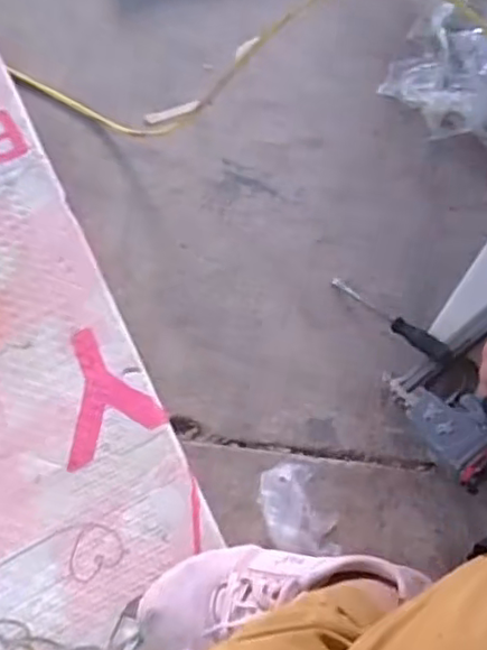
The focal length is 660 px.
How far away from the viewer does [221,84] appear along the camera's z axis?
2.906ft

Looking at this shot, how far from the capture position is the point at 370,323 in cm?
73.5

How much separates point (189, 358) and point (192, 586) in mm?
236

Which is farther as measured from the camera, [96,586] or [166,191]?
[166,191]

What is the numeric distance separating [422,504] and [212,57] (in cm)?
67.3

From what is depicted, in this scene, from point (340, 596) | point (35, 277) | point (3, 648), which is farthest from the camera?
point (35, 277)

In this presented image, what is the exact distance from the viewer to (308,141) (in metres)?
0.860

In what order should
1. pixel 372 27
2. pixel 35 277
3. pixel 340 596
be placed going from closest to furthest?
pixel 340 596 < pixel 35 277 < pixel 372 27

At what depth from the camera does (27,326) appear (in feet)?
2.547

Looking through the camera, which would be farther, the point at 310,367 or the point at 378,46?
the point at 378,46

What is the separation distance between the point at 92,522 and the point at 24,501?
0.073 metres

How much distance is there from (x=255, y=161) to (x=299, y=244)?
14.0cm

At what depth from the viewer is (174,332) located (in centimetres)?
76.6

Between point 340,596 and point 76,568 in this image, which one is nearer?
point 340,596

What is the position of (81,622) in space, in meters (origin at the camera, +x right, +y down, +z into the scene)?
(-0.143, 0.264, 0.637)

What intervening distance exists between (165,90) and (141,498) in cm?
58.8

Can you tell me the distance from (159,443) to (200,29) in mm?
642

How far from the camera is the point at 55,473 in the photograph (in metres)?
0.696

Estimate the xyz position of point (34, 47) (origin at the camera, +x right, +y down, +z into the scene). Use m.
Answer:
(-0.312, -0.417, 0.993)

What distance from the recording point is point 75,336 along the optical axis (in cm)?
76.2

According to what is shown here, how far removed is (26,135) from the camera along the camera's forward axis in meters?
0.899

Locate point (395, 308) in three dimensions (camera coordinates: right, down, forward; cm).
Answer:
(17.2, -1.9, 73.7)

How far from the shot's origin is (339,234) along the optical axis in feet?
2.634
